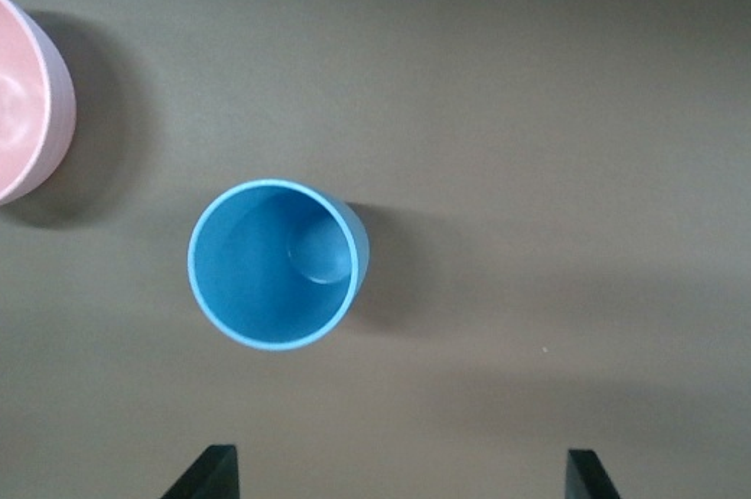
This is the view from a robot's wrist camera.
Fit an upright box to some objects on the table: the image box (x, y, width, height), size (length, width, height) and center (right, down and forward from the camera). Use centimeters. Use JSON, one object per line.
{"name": "blue plastic cup", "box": [188, 179, 182, 171], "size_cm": [7.9, 7.8, 10.5], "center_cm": [-3.9, 0.3, 31.6]}

